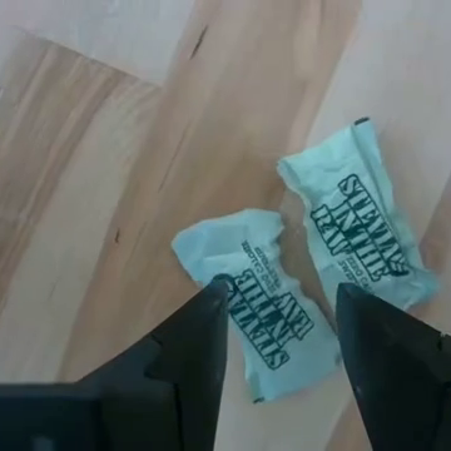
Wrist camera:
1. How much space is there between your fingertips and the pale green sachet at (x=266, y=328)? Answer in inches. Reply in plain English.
That's about 0.5 in.
